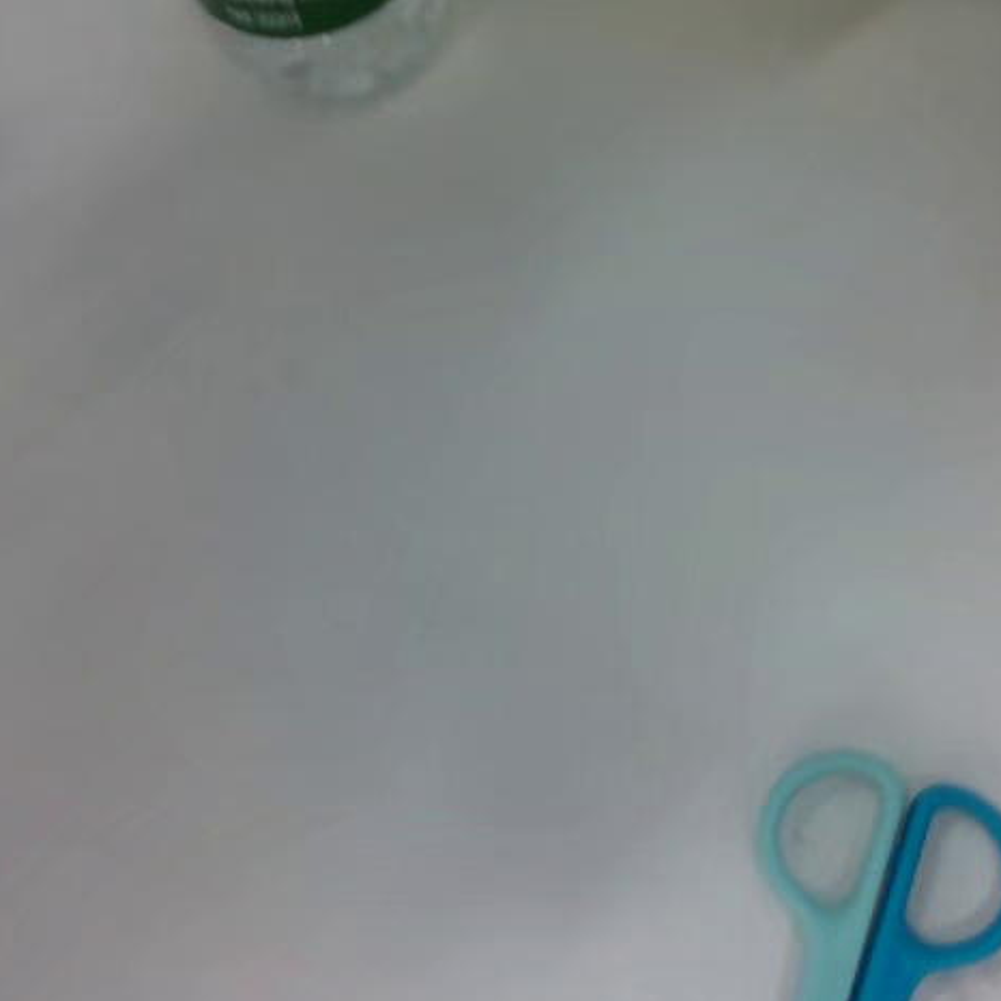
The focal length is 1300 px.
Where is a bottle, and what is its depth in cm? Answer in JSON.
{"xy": [318, 39], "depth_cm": 31.5}
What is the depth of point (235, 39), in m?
0.318
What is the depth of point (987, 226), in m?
0.307
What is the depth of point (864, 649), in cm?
27.5
